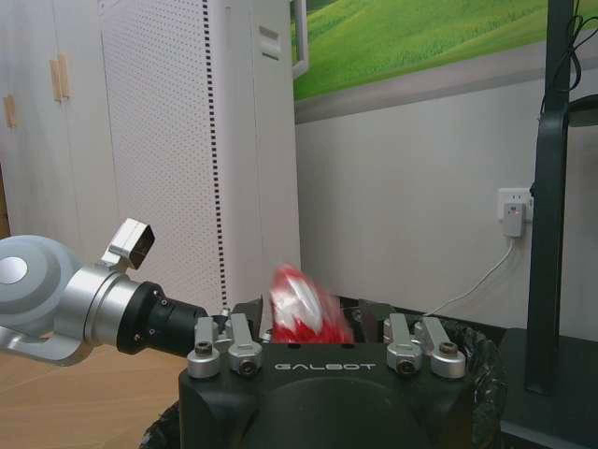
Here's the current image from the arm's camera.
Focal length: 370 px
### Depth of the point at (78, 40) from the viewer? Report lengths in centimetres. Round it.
133 centimetres.

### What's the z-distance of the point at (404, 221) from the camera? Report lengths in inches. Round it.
45 inches.

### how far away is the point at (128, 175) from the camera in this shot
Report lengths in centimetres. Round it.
115 centimetres.

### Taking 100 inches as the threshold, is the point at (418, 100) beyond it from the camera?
Nope.

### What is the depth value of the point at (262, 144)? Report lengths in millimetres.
955 millimetres.

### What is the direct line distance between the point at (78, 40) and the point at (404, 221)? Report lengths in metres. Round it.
1.33 metres.

